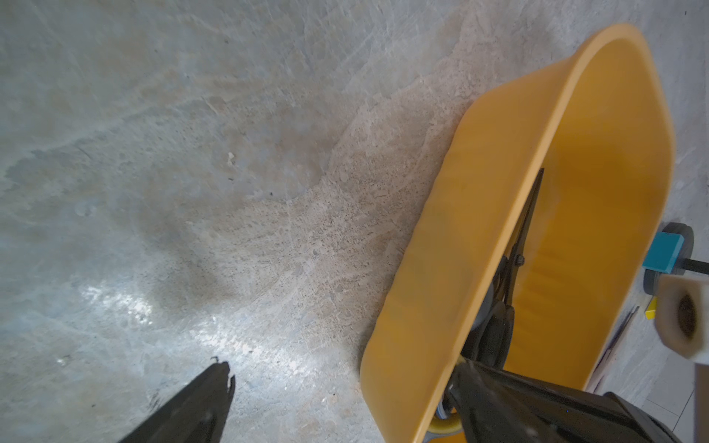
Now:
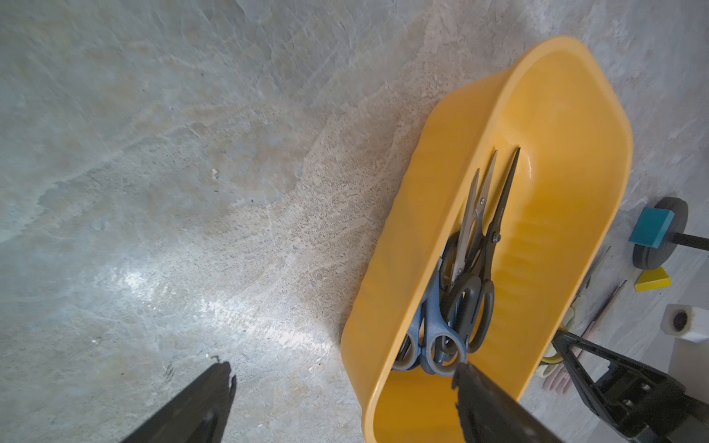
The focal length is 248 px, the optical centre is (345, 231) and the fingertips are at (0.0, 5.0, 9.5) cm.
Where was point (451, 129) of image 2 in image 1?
[500, 122]
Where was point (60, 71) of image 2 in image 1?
[53, 13]
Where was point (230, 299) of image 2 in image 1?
[236, 311]
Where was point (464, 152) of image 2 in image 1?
[527, 142]
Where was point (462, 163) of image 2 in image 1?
[525, 154]
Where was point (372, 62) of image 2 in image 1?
[407, 52]
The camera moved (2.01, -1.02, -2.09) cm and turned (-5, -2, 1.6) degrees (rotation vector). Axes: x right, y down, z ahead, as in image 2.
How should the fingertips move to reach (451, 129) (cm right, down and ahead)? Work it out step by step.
Match in image 1: (500, 122)
Lens distortion: small
With the camera's turn undone = (500, 122) rotated by (5, 2, -1.6) degrees = (516, 87)
Disparity in x = 516 - 451 = 65 px
Pixels from centre = 516 - 345 = 171 px
Depth = (focal length * move right - pixels from centre * move ahead) / disparity = (248 * 2.01 - 171 * (-2.09)) / 65 = (498.48 - (-357.39)) / 65 = 855.87 / 65 = 13.2 cm
Right of the camera: about 5.7 cm
Down from the camera: about -5.1 cm
From the fingertips = (right, down, depth) - fingertips = (5.7, -5.1, 13.2) - (0.0, 5.0, 9.5) = (5.7, -10.1, 3.7) cm
Between the fingers? no
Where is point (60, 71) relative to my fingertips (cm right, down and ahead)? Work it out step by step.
Match in image 1: (53, 13)
Lens distortion: small
With the camera's turn undone = (53, 13) rotated by (5, 2, -1.6) degrees = (44, -9)
Disparity in y = -9 - 71 = -80 px
Pixels from centre = -9 - 231 = -240 px
Depth = (focal length * move down - pixels from centre * move ahead) / disparity = (248 * (-1.02) - (-240) * (-2.09)) / (-80) = (-252.96 - 501.6) / (-80) = -754.56 / (-80) = 9.4 cm
Right of the camera: about -10.8 cm
Down from the camera: about -5.8 cm
From the fingertips = (right, down, depth) - fingertips = (-10.8, -5.8, 9.4) - (0.0, 5.0, 9.5) = (-10.8, -10.8, -0.1) cm
Between the fingers? no
